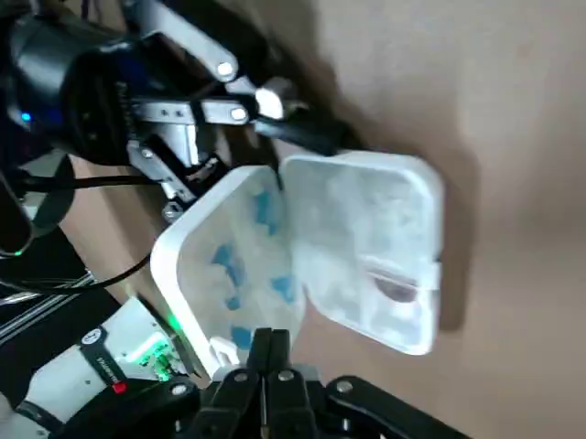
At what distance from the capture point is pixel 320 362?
1.029 feet

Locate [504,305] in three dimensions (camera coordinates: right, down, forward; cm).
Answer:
(9.1, 3.7, 15.2)

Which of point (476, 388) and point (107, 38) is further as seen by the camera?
point (476, 388)

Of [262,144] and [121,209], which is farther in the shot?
[121,209]

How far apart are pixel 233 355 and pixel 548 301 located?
132 millimetres

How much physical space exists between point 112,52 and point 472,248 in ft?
0.59

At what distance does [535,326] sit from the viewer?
5.82 inches

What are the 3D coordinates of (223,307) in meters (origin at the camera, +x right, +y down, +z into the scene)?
(-0.033, 0.041, 0.167)

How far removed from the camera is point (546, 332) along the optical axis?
0.14 meters

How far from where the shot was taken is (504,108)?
0.11 metres

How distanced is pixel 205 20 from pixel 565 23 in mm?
122

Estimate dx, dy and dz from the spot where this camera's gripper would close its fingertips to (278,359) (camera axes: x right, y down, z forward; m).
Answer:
(0.003, -0.006, -0.033)

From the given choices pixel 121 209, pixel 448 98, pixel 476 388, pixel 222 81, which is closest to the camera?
pixel 448 98

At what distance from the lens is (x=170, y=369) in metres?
0.76

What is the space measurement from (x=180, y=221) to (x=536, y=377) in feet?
0.58

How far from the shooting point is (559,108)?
10.3 cm

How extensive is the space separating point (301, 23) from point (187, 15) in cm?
4.6

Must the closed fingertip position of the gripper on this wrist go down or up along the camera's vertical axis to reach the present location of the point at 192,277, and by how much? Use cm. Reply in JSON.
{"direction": "up", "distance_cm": 3.0}

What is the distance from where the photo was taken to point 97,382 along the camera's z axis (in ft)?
2.31

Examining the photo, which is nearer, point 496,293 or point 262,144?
point 496,293

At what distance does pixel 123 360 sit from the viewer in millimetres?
704

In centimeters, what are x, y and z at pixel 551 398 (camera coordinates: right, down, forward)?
(11.8, 8.1, 16.1)

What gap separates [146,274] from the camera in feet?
2.03

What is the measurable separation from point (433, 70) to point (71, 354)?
81.1 centimetres

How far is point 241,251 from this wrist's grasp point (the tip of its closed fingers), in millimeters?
47

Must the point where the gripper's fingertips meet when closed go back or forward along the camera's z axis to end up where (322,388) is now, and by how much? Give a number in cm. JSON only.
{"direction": "back", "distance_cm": 4.8}

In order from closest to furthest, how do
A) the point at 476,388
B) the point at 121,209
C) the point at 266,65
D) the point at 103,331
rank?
the point at 266,65 → the point at 476,388 → the point at 121,209 → the point at 103,331
